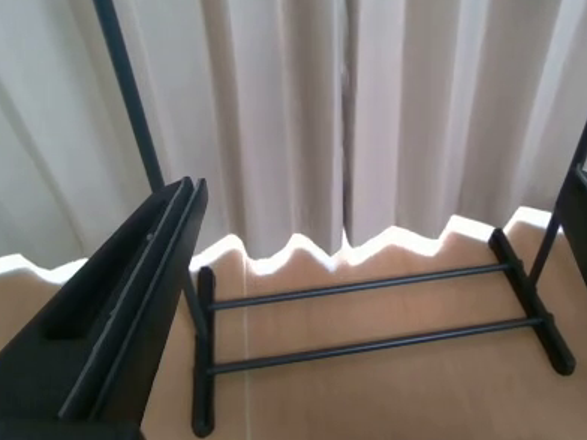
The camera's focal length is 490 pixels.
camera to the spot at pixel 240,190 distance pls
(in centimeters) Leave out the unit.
111.2
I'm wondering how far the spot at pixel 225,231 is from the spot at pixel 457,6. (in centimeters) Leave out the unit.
73.5
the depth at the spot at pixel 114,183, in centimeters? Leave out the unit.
112.8
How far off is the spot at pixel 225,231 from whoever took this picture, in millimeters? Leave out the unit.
1247
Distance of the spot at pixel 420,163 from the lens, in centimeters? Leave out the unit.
114.3
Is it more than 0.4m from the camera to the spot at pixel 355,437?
Yes
